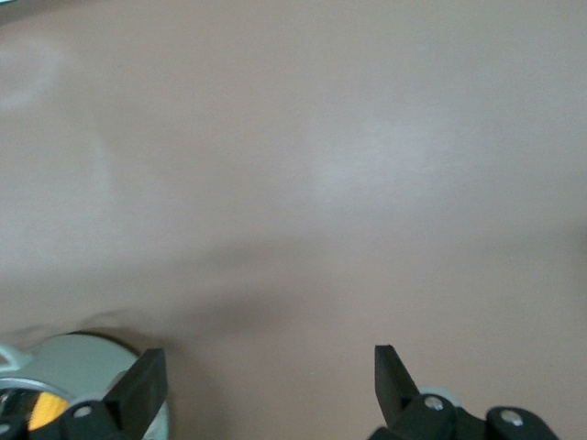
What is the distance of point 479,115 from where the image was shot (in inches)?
18.16

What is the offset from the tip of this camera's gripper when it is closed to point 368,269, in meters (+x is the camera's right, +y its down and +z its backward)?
(0.109, 0.005, -0.317)

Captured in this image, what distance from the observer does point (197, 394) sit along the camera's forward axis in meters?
0.502

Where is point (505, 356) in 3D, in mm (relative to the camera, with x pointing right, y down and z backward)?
(286, 184, -479)

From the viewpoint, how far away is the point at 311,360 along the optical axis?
49.2 centimetres

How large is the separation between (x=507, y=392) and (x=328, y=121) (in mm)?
443

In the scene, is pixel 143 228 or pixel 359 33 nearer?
pixel 359 33

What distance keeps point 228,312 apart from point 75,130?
329 millimetres

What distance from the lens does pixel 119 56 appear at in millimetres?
478

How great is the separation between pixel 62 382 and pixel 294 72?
0.455m

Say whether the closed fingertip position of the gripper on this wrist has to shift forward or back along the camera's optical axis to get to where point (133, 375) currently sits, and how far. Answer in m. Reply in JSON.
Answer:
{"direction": "back", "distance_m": 0.040}

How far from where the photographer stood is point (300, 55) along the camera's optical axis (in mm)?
467

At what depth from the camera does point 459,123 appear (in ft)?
1.519

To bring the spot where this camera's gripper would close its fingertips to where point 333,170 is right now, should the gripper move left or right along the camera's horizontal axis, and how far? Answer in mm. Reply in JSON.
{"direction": "right", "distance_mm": 61}

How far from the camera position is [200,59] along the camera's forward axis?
1.553 ft

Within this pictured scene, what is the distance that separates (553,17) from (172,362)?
26.92 inches

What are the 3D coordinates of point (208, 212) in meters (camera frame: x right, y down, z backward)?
(-0.119, -0.013, -0.486)

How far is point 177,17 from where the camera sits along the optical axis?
0.471 meters

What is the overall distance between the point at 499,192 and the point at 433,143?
0.109 m

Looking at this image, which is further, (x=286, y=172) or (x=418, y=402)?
(x=286, y=172)

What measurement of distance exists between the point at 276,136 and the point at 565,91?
37.8cm

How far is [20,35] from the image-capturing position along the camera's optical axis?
1.580 ft

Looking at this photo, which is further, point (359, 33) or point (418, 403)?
point (359, 33)

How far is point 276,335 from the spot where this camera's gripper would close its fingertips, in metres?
0.343

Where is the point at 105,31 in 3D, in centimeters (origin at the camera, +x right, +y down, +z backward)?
(-25.8, -25.8, -47.7)
